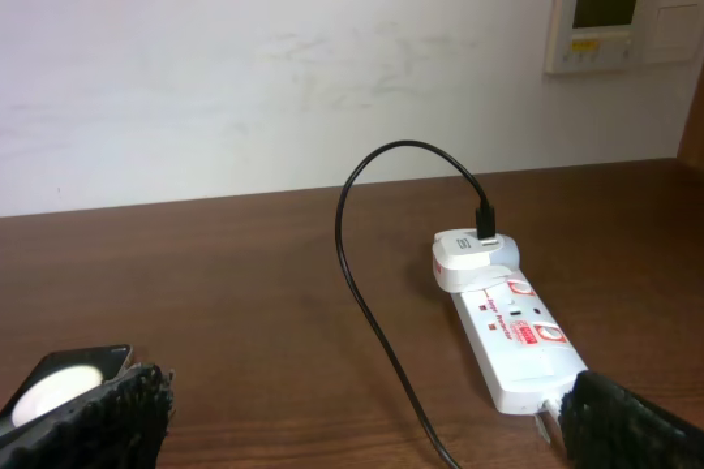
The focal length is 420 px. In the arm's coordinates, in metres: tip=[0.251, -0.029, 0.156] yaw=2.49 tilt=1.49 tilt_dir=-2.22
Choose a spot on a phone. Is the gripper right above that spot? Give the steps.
Phone: pixel (106, 360)
Where the gripper would land: below the image
Offset right in the image ≈ -0.222 m
Offset up in the image ≈ 0.174 m
Image right, in the arm's axes = (cos(yaw), sin(yaw)) = (cos(2.49), sin(2.49)) = (-0.795, 0.606)
Image up, in the arm's axes = (-sin(yaw), cos(yaw)) = (-0.606, -0.795)
Move = offset right × image right + offset up × image up = -0.222 × (-0.795, 0.606) + 0.174 × (-0.606, -0.795) = (0.071, -0.273) m
New position = tip + move = (0.251, -0.029) + (0.071, -0.273) = (0.322, -0.302) m
Length of the move = √(0.071² + (-0.273)²) = 0.282 m
Lined up (within 0.02 m)? 0.282 ≥ 0.02, so no
